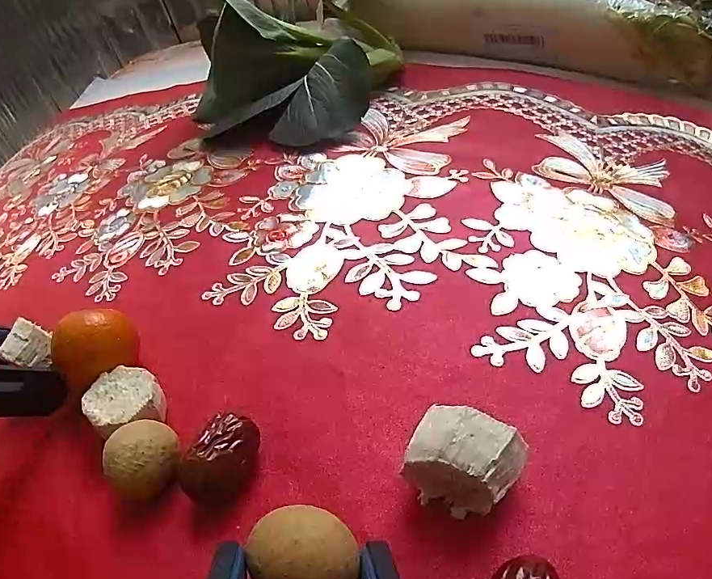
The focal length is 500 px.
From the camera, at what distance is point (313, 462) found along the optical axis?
13.9cm

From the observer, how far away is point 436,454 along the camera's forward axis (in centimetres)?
11.1

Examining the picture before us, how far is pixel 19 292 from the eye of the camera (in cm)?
23.7

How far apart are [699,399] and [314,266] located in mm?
149

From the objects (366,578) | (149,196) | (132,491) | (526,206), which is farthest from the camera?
(149,196)

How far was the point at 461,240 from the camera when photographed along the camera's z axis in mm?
196

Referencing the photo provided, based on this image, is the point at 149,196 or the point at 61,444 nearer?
the point at 61,444

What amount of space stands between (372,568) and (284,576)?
0.068 ft

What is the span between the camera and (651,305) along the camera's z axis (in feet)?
0.53

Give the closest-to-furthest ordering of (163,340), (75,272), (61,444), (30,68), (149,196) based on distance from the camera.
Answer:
(61,444), (163,340), (75,272), (149,196), (30,68)

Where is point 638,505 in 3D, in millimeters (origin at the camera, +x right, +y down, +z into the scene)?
(82, 53, 115)

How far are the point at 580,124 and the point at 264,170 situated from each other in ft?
0.57

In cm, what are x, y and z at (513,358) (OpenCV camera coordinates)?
(5.1, 2.0, 15.5)

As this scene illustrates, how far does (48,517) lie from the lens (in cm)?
13.6

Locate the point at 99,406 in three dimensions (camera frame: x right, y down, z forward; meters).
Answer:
(-0.085, 0.036, 0.147)

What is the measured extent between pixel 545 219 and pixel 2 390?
0.22m

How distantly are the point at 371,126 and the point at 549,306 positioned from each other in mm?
153

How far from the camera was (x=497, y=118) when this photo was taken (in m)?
0.26

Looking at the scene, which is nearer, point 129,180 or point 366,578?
point 366,578

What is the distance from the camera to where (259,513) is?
129mm

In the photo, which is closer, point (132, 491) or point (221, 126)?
point (132, 491)

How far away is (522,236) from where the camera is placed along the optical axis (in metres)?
0.19

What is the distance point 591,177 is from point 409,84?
0.14 metres
